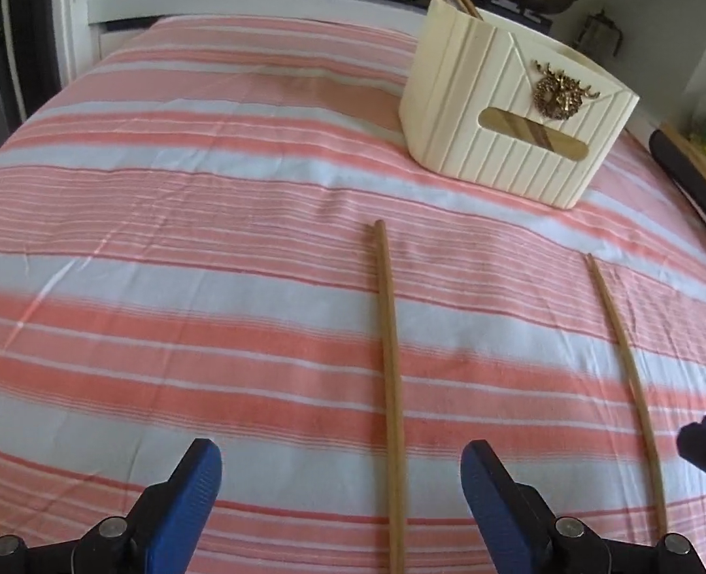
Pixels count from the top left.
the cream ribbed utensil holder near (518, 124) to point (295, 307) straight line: 21 cm
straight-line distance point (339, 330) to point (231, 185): 12 cm
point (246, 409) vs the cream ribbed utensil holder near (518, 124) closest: Point (246, 409)
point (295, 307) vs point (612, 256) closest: Point (295, 307)
